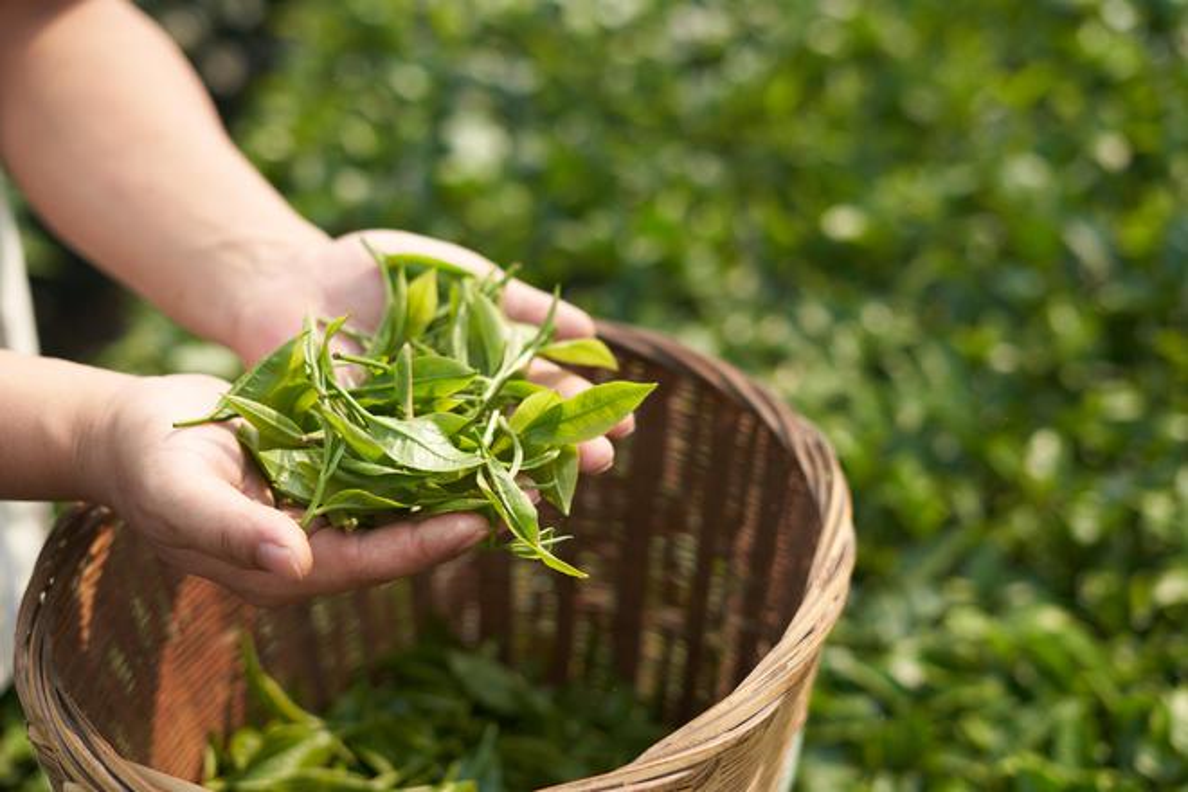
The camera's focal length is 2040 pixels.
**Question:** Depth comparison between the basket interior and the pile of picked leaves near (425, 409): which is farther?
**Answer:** basket interior

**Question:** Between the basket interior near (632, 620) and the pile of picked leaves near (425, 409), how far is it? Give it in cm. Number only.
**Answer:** 21.3

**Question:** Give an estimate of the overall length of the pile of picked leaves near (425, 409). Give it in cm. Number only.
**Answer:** 16.5

